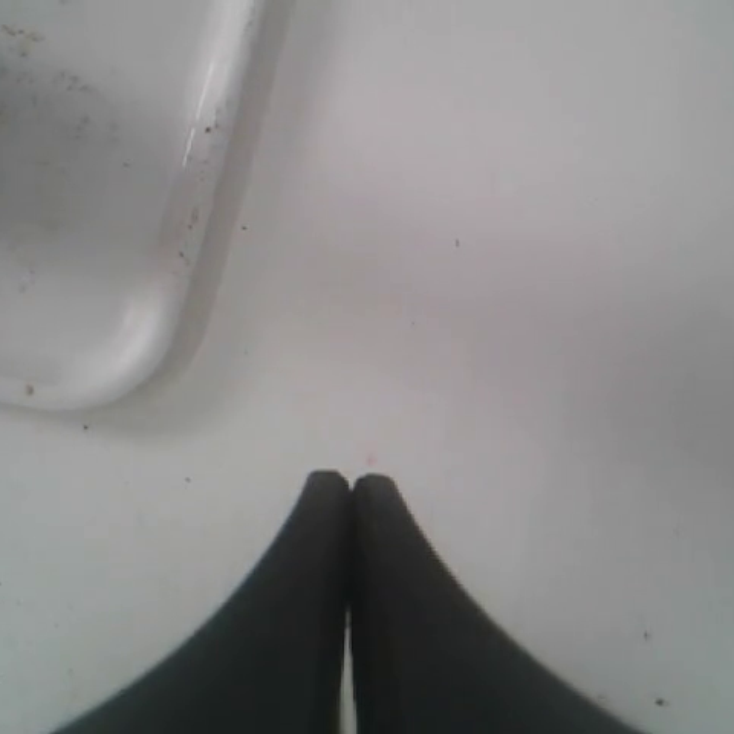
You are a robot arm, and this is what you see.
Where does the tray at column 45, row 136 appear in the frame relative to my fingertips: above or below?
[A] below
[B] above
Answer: B
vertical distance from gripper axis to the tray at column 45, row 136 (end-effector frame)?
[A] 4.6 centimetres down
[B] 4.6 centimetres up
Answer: B
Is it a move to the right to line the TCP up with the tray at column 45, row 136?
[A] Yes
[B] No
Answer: B
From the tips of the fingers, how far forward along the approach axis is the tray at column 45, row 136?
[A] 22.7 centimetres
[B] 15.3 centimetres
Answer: B
